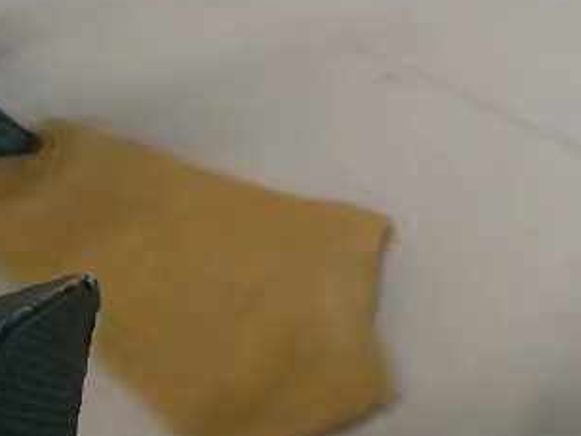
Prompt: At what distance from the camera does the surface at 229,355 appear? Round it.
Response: ~0.19 metres.

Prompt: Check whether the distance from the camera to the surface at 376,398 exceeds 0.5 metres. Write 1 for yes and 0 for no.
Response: 0

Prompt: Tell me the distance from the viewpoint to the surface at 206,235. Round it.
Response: ~0.22 metres.

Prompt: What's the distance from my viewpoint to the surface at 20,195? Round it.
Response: ~0.24 metres.

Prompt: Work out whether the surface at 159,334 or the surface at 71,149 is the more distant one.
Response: The surface at 71,149.

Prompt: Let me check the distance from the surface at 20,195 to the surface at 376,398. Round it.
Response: ~0.13 metres.

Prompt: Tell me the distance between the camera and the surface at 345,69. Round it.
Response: ~0.30 metres.

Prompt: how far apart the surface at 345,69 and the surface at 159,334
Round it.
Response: ~0.15 metres.

